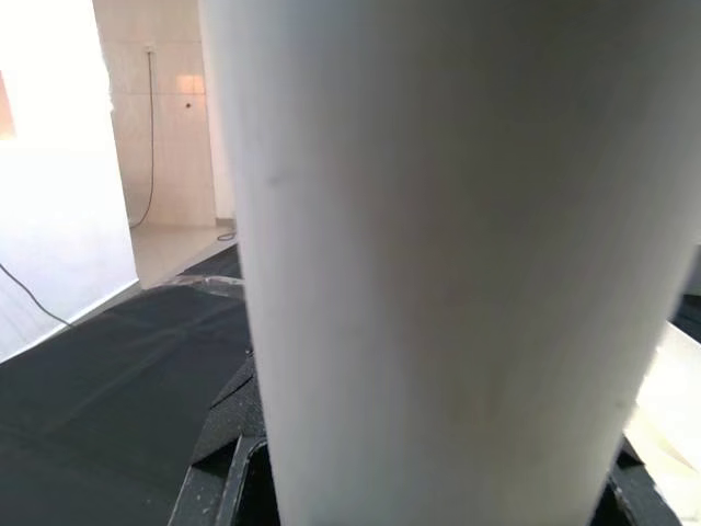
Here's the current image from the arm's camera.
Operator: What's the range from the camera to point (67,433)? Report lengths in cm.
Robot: Roughly 37.9cm.
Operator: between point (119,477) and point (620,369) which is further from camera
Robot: Point (119,477).
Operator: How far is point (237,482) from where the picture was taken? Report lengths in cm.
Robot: Roughly 6.0cm.
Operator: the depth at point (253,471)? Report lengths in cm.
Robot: Roughly 6.3cm.
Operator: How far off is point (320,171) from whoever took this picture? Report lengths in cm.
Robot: Roughly 4.7cm.
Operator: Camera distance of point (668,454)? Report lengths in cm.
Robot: Roughly 31.6cm.
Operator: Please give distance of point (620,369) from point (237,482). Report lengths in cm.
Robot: Roughly 5.2cm.
